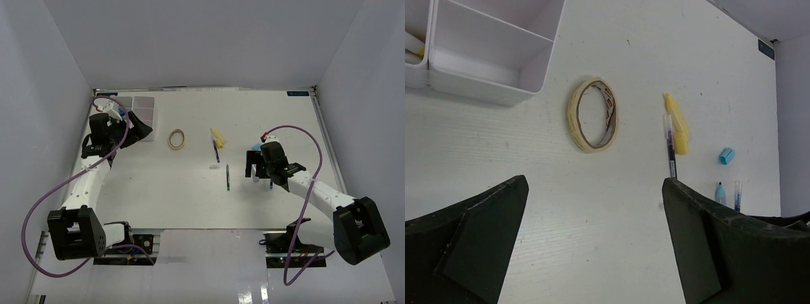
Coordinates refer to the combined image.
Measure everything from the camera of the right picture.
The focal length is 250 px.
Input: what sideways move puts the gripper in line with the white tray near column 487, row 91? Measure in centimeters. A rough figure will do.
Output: 11 centimeters to the left
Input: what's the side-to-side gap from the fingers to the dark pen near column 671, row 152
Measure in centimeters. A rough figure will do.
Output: 13 centimeters to the right
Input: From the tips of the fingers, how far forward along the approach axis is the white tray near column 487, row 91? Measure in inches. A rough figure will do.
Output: approximately 5 inches
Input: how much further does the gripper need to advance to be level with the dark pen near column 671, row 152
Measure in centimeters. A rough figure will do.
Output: approximately 21 centimeters
